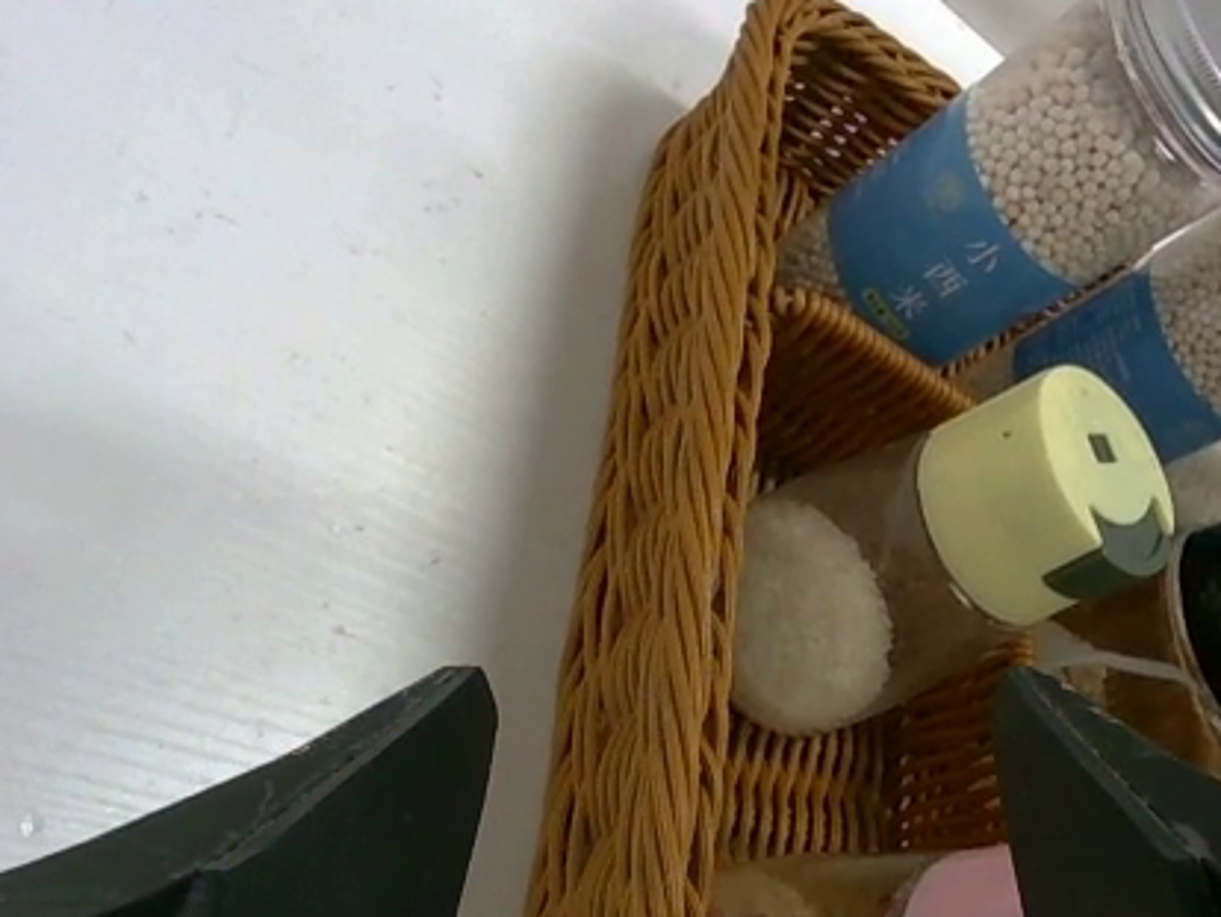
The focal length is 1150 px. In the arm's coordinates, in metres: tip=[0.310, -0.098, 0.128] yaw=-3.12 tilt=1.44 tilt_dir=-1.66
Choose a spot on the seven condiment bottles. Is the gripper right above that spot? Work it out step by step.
Seven condiment bottles: at (1051, 184)
Spot straight below the gripper: (366, 871)
Offset right in the picture ≈ 0.088 m
Offset up in the picture ≈ 0.152 m
Picture right, in the arm's axes = (cos(yaw), sin(yaw)) = (cos(-3.12), sin(-3.12)) = (-1.000, -0.022)
Picture up, in the arm's axes = (-sin(yaw), cos(yaw)) = (0.022, -1.000)
Move = offset right × picture right + offset up × picture up = 0.088 × (-1.000, -0.022) + 0.152 × (0.022, -1.000) = (-0.085, -0.154) m
Target = tip + move = (0.310, -0.098) + (-0.085, -0.154) = (0.225, -0.252) m
Distance to move = √((-0.085)² + (-0.154)²) = 0.176 m
Lined up (within 0.02 m)? 0.176 ≥ 0.02, so no
